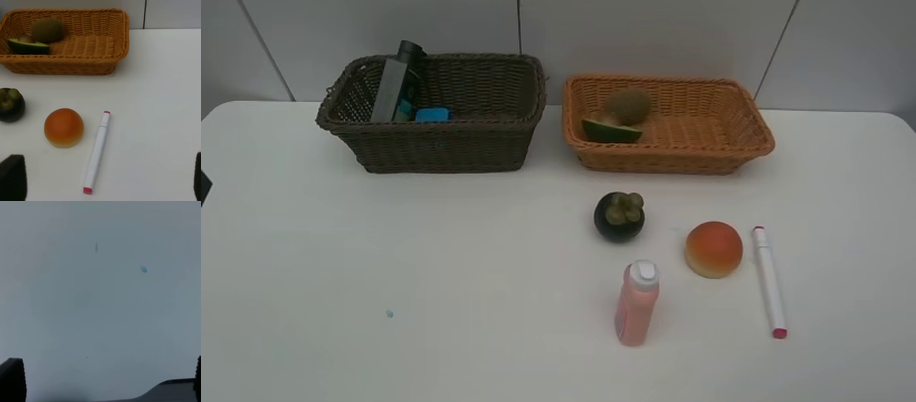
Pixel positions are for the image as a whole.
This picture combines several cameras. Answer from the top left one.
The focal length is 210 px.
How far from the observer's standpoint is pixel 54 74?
56.1cm

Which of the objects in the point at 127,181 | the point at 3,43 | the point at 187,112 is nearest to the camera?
the point at 127,181

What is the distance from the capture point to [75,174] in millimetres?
379

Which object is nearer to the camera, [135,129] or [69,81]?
[135,129]

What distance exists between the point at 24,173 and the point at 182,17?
0.647m

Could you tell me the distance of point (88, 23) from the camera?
60.6cm

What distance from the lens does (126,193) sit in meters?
0.351

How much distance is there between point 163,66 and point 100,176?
0.341 meters

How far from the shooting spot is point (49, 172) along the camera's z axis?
383 mm

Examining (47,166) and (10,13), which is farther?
(10,13)

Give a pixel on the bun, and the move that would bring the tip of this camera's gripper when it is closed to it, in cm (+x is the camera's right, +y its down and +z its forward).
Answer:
(64, 127), offset (-7.3, 1.4, 27.4)

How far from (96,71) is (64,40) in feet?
0.586

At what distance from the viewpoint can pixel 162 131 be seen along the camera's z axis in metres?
0.430

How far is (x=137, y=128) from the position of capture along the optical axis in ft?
1.435

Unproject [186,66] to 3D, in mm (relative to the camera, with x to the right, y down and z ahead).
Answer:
(230, -91, 557)

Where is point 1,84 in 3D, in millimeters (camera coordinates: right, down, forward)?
(-254, -43, 547)

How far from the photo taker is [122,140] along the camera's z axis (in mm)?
419

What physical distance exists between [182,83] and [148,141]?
0.637ft
